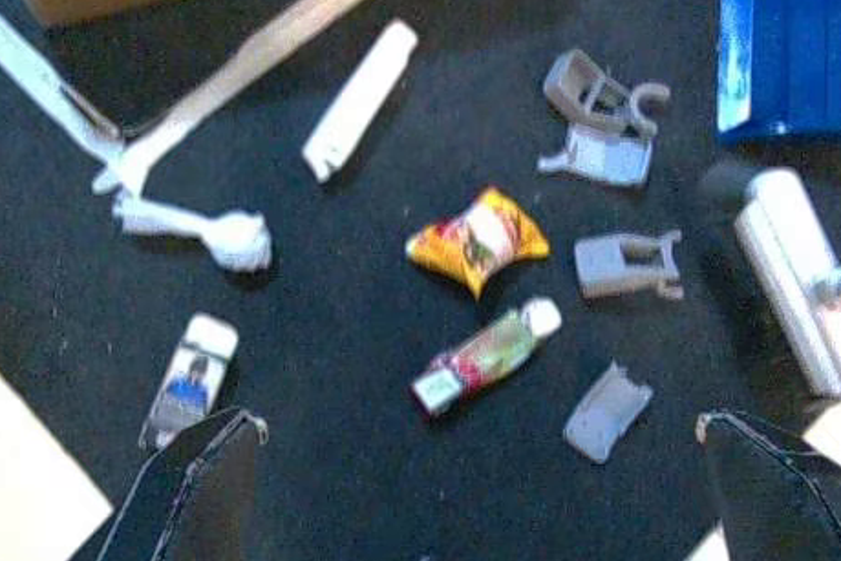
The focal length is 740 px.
Straight-line distance, the small tube at (485, 359) to the white toothbrush-like stick at (359, 103): ten inches.
The small tube at (485, 359) is roughly two inches across.
Seen from the camera, the yellow snack wrapper at (476, 240) lies at a depth of twenty-six inches.
